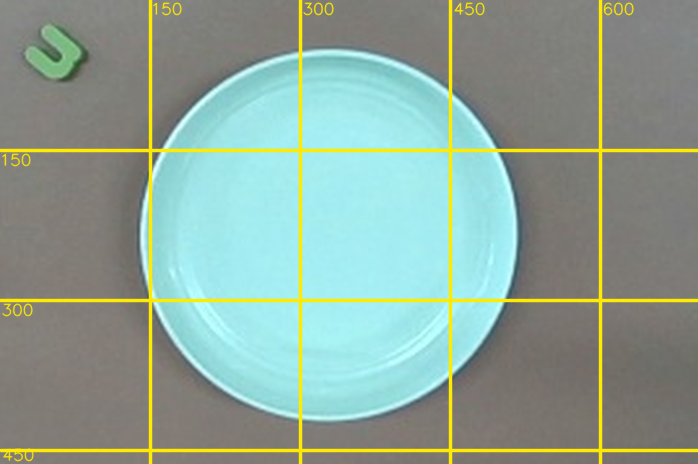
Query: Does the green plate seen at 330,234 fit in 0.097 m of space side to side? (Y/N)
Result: N
